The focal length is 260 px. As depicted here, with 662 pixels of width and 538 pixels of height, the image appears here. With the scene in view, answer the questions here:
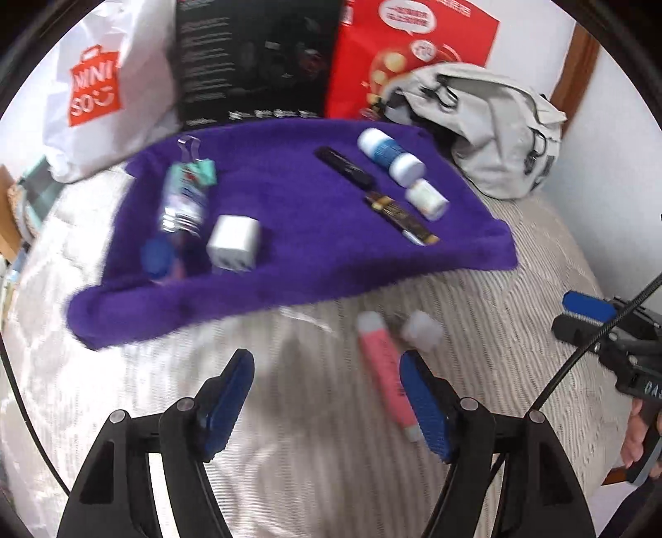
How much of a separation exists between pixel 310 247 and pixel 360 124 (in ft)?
0.630

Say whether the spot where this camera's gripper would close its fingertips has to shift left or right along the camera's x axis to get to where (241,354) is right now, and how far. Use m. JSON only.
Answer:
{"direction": "left", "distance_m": 0.038}

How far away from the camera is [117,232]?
0.141 m

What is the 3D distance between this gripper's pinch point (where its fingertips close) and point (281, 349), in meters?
0.038

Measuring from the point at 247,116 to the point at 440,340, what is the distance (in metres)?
0.364

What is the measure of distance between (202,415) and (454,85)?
36.8 cm

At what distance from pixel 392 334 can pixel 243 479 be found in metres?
0.136

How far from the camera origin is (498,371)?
16.1cm

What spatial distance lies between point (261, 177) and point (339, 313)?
0.515ft

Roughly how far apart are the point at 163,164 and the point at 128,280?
15.3 cm

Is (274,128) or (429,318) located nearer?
(429,318)

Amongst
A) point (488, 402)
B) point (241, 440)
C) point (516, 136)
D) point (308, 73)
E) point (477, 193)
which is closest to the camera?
point (241, 440)

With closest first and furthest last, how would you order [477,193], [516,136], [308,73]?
[516,136], [308,73], [477,193]

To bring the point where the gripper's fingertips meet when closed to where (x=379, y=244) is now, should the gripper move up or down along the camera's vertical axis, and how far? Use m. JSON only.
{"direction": "up", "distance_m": 0.070}

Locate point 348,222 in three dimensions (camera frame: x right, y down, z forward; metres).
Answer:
(0.018, -0.055, 0.213)

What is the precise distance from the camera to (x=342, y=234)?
20.5 centimetres

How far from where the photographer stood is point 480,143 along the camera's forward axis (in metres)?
0.242

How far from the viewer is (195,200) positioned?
17.8 cm

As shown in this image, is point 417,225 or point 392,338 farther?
point 417,225

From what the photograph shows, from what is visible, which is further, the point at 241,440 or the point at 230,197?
the point at 230,197

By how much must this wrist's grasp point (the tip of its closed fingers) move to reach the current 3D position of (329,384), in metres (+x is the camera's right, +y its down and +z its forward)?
(0.001, 0.024, 0.017)

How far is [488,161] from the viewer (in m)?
0.253

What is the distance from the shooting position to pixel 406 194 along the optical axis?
246mm

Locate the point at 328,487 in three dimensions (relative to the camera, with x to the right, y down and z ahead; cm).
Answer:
(0.1, 11.5, 11.3)

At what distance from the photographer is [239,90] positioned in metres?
0.251

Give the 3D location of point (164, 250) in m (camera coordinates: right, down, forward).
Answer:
(-0.103, -0.023, 0.135)

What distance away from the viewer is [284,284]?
145mm
